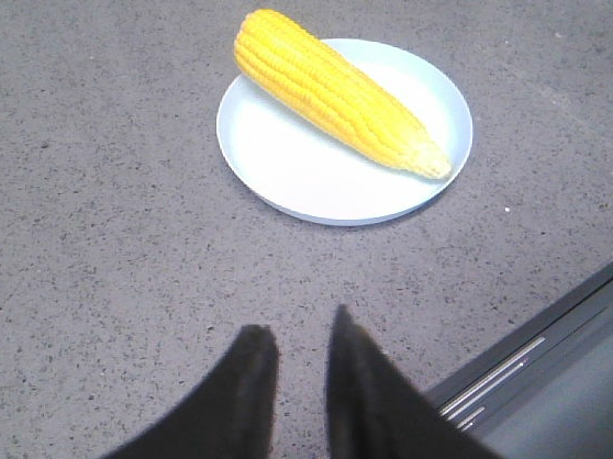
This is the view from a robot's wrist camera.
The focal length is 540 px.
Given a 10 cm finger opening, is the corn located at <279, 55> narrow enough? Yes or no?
yes

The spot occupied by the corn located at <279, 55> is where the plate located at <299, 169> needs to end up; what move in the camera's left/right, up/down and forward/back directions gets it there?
left by 1 cm; up by 8 cm; back by 1 cm

